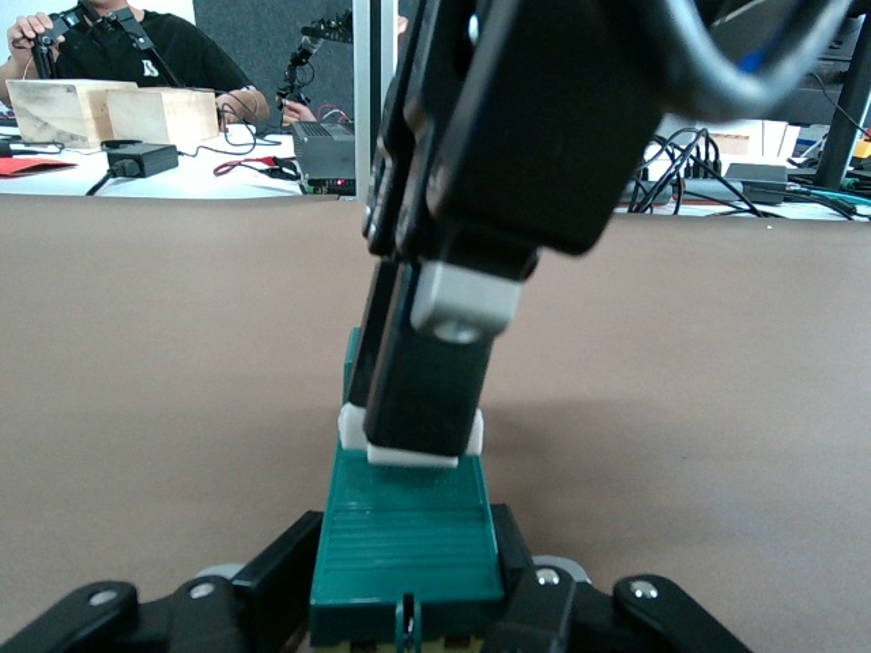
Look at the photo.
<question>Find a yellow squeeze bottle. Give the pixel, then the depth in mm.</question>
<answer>not in this picture</answer>
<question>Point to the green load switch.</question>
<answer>(404, 546)</answer>
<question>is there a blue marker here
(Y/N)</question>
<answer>N</answer>
